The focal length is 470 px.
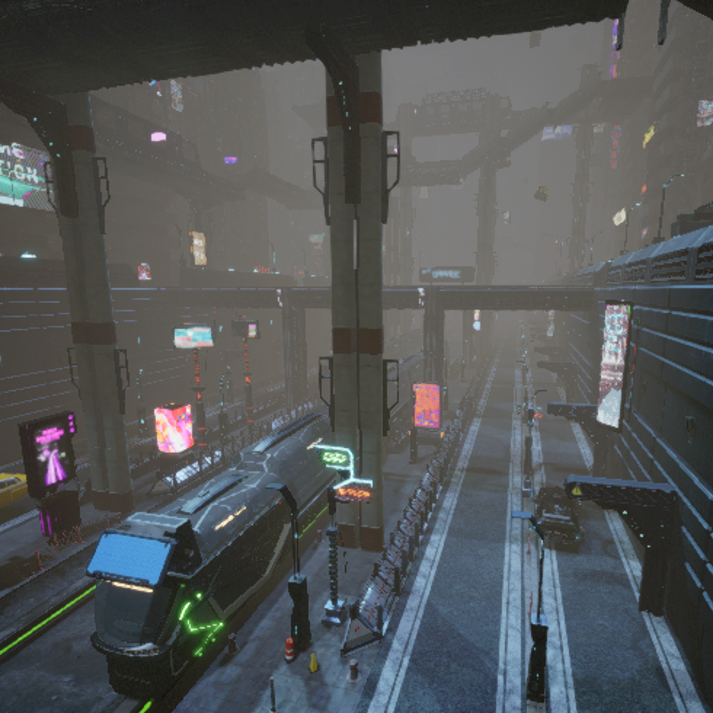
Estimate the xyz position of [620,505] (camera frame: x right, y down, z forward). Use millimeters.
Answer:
(9622, 5434, 15908)

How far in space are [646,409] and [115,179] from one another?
5779cm

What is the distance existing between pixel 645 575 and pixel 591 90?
222 ft

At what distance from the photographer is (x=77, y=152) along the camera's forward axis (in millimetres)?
23194

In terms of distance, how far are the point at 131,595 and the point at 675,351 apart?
2030 cm

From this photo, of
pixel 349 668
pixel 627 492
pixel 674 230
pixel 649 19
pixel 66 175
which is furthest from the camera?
pixel 649 19

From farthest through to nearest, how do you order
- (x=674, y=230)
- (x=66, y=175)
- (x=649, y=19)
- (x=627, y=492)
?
1. (x=649, y=19)
2. (x=674, y=230)
3. (x=66, y=175)
4. (x=627, y=492)

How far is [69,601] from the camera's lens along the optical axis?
19719 mm

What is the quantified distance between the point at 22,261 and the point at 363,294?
96.5ft

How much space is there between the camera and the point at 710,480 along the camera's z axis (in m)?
13.0

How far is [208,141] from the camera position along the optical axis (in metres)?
69.0

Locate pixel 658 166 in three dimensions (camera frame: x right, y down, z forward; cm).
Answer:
(3691, -2301, 5482)

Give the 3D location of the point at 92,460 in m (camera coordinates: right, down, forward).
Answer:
(-13.86, 5.60, 25.75)

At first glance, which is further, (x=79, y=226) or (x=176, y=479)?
(x=176, y=479)

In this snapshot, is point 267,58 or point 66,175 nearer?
point 267,58

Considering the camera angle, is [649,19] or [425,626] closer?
[425,626]

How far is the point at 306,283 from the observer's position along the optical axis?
81.5m

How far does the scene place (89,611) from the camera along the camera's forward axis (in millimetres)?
19500

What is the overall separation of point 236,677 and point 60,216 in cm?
2192

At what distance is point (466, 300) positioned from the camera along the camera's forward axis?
38.3 meters

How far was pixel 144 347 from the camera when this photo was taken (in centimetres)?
4568

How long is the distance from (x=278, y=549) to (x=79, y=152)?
20192 millimetres

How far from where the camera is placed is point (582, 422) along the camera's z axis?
27.1 m
